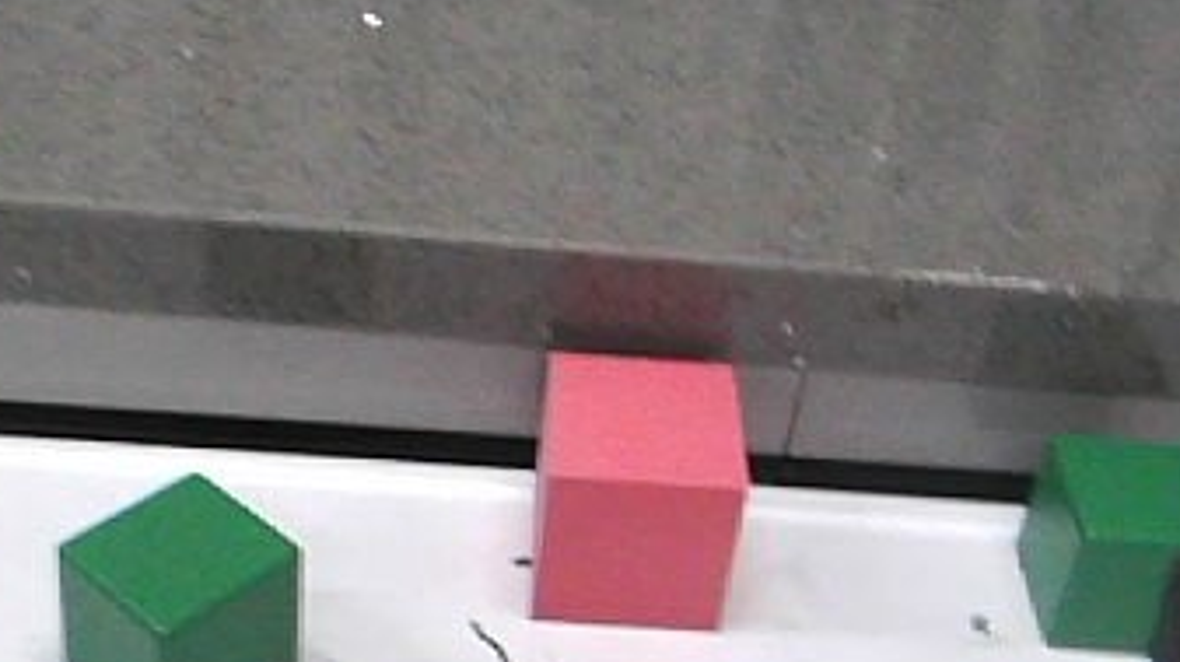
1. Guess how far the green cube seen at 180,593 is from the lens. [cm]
45
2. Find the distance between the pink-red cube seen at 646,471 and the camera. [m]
0.50
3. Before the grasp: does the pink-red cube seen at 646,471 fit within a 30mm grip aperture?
Nope.
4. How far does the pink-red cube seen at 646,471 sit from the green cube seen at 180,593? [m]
0.13
